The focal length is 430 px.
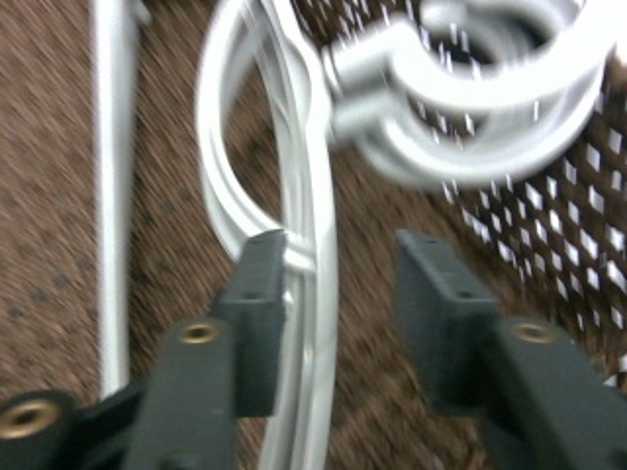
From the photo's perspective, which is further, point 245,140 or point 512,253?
point 245,140

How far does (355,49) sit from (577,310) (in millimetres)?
153

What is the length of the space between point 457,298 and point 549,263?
0.145 m

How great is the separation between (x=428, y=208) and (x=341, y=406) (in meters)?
0.109

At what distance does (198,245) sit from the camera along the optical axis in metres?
0.211

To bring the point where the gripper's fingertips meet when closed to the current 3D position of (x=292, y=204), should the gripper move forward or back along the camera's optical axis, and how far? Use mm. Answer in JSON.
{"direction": "forward", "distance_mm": 37}

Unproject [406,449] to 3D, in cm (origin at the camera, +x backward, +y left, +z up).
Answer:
(-19.4, -4.2, -9.8)

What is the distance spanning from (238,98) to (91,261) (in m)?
0.115

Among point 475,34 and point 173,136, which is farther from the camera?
point 173,136

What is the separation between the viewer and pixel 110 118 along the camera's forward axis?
214 millimetres

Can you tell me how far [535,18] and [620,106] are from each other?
1.43 inches

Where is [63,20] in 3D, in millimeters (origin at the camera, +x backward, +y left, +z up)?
(-240, 143, 123)

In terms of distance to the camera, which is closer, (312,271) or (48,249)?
(312,271)

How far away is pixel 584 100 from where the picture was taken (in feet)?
0.413

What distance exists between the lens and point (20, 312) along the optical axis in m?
0.195

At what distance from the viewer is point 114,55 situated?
0.730 feet

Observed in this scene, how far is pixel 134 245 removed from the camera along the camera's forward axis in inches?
8.19

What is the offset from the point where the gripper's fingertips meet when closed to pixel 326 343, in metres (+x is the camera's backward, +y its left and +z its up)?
(-0.014, 0.004, -0.025)

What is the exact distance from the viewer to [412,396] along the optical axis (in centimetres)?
20.0

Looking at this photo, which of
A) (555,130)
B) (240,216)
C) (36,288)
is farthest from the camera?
(36,288)

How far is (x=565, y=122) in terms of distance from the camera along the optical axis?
0.129m

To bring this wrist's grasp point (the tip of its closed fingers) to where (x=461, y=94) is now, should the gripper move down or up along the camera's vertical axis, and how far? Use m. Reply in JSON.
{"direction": "up", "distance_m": 0.047}

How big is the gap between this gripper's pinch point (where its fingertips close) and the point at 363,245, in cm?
10.8

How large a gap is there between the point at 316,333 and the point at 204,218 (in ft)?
0.361

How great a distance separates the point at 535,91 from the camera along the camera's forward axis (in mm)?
119

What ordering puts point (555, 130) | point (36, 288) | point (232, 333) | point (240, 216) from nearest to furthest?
point (232, 333), point (555, 130), point (240, 216), point (36, 288)

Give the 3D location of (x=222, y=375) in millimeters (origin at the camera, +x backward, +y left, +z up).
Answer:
(-61, 13, -20)
